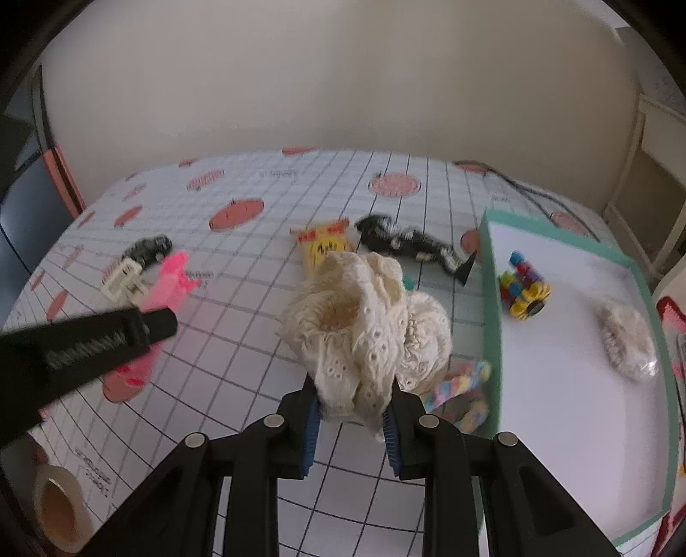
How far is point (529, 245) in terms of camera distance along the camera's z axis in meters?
0.223

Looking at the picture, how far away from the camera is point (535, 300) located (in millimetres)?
156

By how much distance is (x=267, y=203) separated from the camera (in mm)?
299

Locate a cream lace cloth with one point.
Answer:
(365,321)

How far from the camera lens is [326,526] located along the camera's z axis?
0.352 feet

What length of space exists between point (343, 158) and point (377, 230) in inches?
9.14

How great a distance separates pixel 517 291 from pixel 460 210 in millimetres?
151

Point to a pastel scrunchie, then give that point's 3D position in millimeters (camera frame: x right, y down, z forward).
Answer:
(461, 390), at (62, 48, 129)

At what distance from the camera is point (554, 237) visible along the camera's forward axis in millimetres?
215

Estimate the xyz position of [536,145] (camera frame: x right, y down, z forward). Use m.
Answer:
(0.349, -0.292, 0.332)

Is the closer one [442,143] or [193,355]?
[193,355]

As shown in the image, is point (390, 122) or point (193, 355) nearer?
point (193, 355)

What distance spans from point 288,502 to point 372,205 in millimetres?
284

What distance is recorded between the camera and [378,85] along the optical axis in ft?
1.149

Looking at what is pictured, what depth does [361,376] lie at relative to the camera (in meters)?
0.098

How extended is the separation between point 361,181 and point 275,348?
0.245m

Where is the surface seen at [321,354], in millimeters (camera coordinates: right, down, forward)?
(-10, 20, 102)

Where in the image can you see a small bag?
[626, 341]

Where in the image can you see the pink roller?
(169, 283)

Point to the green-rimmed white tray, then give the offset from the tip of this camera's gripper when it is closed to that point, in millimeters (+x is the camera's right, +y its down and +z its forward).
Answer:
(491, 326), offset (98, -20, 34)

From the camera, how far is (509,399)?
14.4 cm

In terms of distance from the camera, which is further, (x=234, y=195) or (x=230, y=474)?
(x=234, y=195)

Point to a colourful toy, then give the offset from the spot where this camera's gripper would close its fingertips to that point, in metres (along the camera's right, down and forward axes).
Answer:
(525, 285), offset (0.127, -0.049, 0.030)
